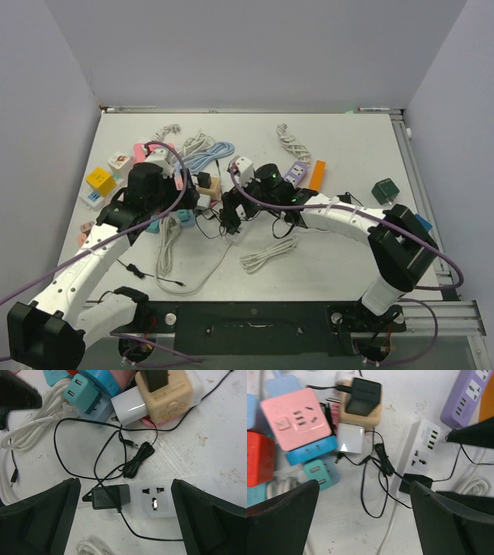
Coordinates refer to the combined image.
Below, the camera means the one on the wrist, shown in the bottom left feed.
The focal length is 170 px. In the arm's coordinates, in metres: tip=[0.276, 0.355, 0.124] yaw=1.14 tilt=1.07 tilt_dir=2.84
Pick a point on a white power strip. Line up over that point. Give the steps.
White power strip: at (154, 498)
Going straight down, the gripper lands at: (141, 486)
Offset right in the picture ≈ 0.017 m
Offset up in the picture ≈ -0.016 m
Picture right, in the arm's axes = (cos(yaw), sin(yaw)) = (cos(1.14), sin(1.14)) = (0.418, 0.909)
Picture up, in the arm's axes = (-sin(yaw), cos(yaw)) = (-0.909, 0.418)
Move = offset right · picture right + offset up · picture up = 0.017 · (0.418, 0.909) + (-0.016) · (-0.909, 0.418) = (0.022, 0.009) m
Target = tip + move = (0.276, 0.355) + (0.022, 0.009) = (0.298, 0.364) m
Distance to move = √(0.022² + 0.009²) = 0.024 m
Lined up to begin with (within 0.02 m)? 0.024 ≥ 0.02, so no
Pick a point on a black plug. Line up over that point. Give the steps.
Black plug: at (107, 496)
Going straight down, the gripper lands at: (141, 486)
Offset right in the picture ≈ -0.032 m
Offset up in the picture ≈ -0.012 m
Picture right, in the arm's axes = (cos(yaw), sin(yaw)) = (cos(1.14), sin(1.14)) = (0.418, 0.909)
Picture up, in the arm's axes = (-sin(yaw), cos(yaw)) = (-0.909, 0.418)
Move = offset right · picture right + offset up · picture up = -0.032 · (0.418, 0.909) + (-0.012) · (-0.909, 0.418) = (-0.002, -0.034) m
Target = tip + move = (0.276, 0.355) + (-0.002, -0.034) = (0.274, 0.321) m
Distance to move = √((-0.002)² + (-0.034)²) = 0.034 m
Lined up to begin with (within 0.02 m)? 0.034 ≥ 0.02, so no
